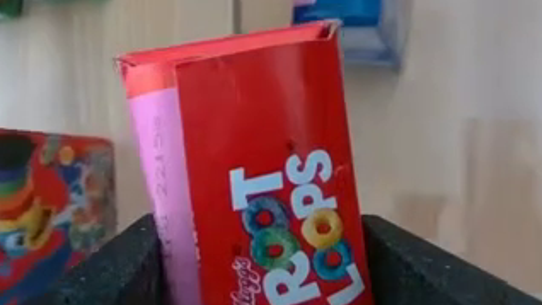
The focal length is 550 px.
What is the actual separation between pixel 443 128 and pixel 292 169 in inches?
11.35

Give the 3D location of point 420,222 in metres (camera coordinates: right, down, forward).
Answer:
(0.093, 0.044, 0.363)

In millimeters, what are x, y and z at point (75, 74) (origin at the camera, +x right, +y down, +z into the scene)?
(-101, -41, 276)

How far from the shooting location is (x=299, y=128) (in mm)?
92

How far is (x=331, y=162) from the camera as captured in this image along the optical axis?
9.4cm

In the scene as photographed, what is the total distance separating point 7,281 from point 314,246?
0.154 meters

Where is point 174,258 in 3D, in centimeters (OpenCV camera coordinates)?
(-1.7, 1.8, 9.3)

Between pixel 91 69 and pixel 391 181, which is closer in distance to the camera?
pixel 91 69

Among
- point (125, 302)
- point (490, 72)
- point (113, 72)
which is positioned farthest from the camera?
point (490, 72)

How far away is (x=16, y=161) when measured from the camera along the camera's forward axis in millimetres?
205

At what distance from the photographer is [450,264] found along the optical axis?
85 millimetres

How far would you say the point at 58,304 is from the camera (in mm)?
67

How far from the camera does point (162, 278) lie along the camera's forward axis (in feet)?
0.309

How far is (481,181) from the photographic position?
352 mm

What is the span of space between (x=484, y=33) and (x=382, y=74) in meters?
0.065

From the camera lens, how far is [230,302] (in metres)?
0.091

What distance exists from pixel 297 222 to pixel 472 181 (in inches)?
11.31

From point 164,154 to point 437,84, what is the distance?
299 mm

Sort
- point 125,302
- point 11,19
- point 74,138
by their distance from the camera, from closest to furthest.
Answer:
point 125,302
point 74,138
point 11,19

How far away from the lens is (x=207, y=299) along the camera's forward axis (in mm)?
91

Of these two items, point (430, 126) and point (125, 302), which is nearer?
point (125, 302)

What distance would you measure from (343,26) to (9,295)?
0.184 meters
